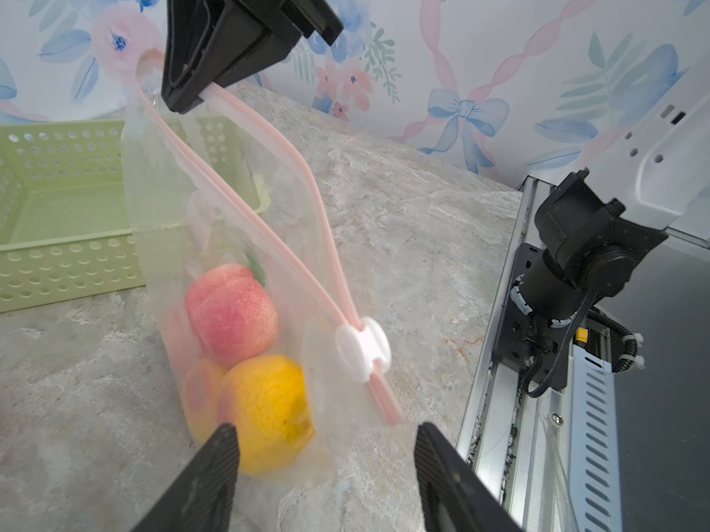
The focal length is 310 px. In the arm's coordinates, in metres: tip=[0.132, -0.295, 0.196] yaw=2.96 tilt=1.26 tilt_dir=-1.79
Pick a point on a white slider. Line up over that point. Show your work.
White slider: pixel (363, 351)
Spot straight below the gripper: (303, 525)
Gap right in the image ≈ 0.010 m
Gap up in the image ≈ 0.021 m
Image right, in the arm's axes = (cos(yaw), sin(yaw)) = (cos(2.96), sin(2.96)) = (-0.984, 0.181)
Image up, in the arm's axes = (-sin(yaw), cos(yaw)) = (-0.181, -0.984)
Move = gap right · image right + gap up · image up = 0.010 · (-0.984, 0.181) + 0.021 · (-0.181, -0.984) = (-0.014, -0.019) m
Target = tip + move = (0.132, -0.295) + (-0.014, -0.019) = (0.118, -0.314) m
Length of the move = √((-0.014)² + (-0.019)²) = 0.024 m
Lined up before the move (within 0.02 m)? 0.024 ≥ 0.02, so no
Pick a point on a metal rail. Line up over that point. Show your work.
Metal rail: pixel (502, 399)
Spot straight below the gripper: (303, 525)
Gap right in the image ≈ 0.187 m
Gap up in the image ≈ 0.090 m
Image right, in the arm's axes = (cos(yaw), sin(yaw)) = (cos(2.96), sin(2.96)) = (-0.984, 0.181)
Image up, in the arm's axes = (-sin(yaw), cos(yaw)) = (-0.181, -0.984)
Move = gap right · image right + gap up · image up = 0.187 · (-0.984, 0.181) + 0.090 · (-0.181, -0.984) = (-0.200, -0.055) m
Target = tip + move = (0.132, -0.295) + (-0.200, -0.055) = (-0.068, -0.350) m
Length of the move = √((-0.200)² + (-0.055)²) = 0.207 m
Lined up before the move (within 0.02 m)? 0.207 ≥ 0.02, so no
